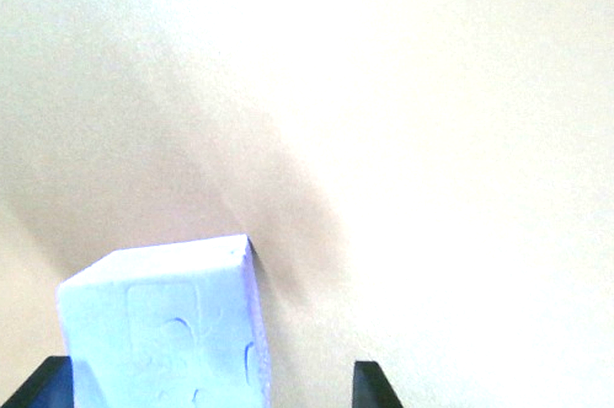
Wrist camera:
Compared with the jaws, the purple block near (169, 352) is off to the left.
